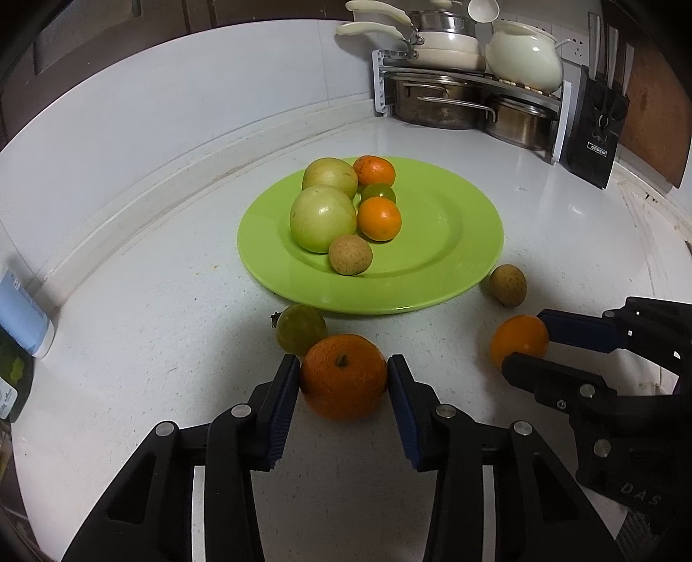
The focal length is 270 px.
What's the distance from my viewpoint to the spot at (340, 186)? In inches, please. 8.0 in
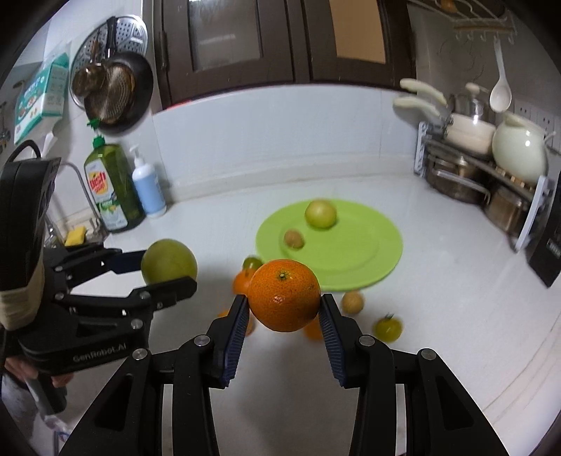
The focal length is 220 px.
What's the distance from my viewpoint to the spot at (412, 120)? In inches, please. 18.4 in
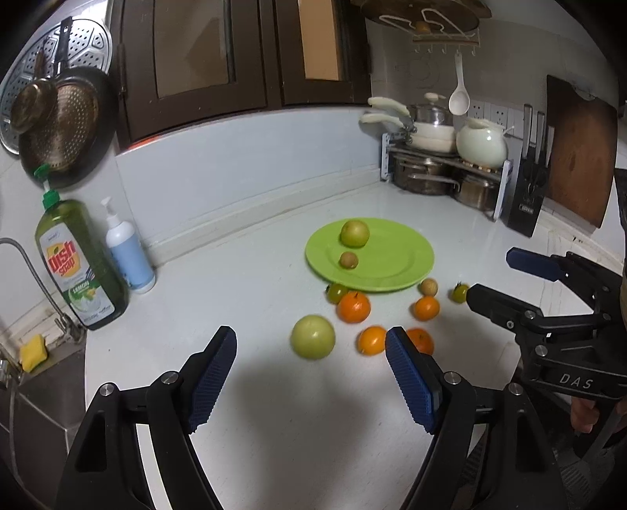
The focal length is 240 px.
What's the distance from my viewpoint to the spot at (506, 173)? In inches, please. 15.8 in
